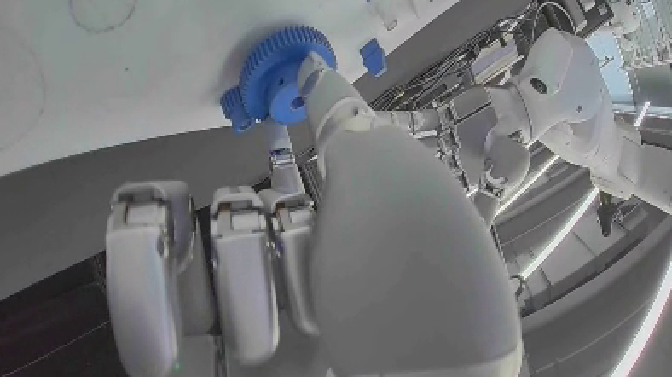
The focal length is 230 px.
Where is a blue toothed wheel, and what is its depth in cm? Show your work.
Location: (266, 86)
Edges: (256, 119), (311, 29)
Span in pixels = sqrt((311 - 256)^2 + (119 - 29)^2) = 105 px
Actual span: about 5.7 cm
Depth = focal length * actual span / span in pixels = 230 * 5.7 / 105 = 12.5 cm
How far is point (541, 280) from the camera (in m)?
2.548
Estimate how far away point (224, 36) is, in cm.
9.4
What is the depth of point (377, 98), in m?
0.485
